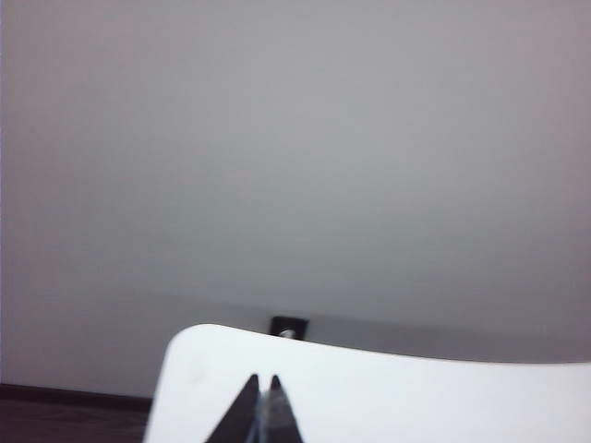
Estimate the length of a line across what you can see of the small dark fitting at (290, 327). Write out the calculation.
True size ≈ 9.3 cm
Edge pixels: (269, 323), (306, 330)
Size in the image = sqrt((306 - 269)^2 + (330 - 323)^2) = 38 px
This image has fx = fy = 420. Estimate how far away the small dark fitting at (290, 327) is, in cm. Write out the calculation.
Distance from the camera = focal length * true size / size in the image = 420 * 9.3 / 38 = 102.8 cm
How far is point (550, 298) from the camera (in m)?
1.01
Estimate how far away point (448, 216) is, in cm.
88.2
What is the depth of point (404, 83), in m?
0.74
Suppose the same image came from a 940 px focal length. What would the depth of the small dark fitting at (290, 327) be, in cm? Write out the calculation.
Distance from the camera = focal length * true size / size in the image = 940 * 9.3 / 38 = 230.1 cm
